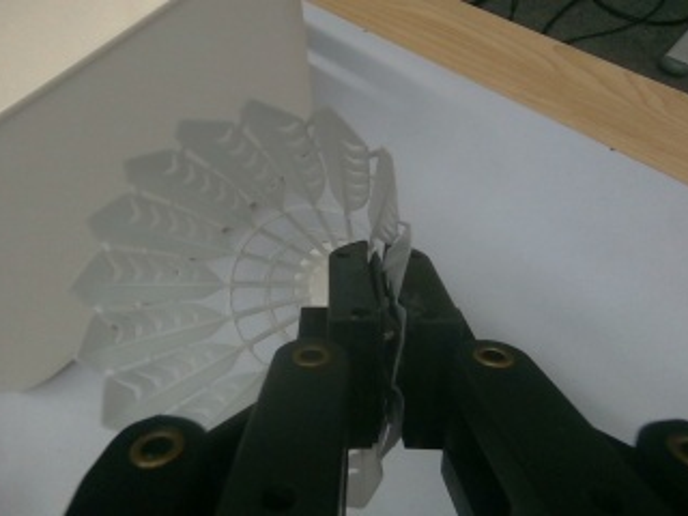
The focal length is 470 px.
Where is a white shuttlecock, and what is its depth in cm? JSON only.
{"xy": [269, 188], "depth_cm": 16.1}
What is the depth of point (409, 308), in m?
0.083
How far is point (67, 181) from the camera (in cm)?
17.5
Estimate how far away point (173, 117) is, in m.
0.194
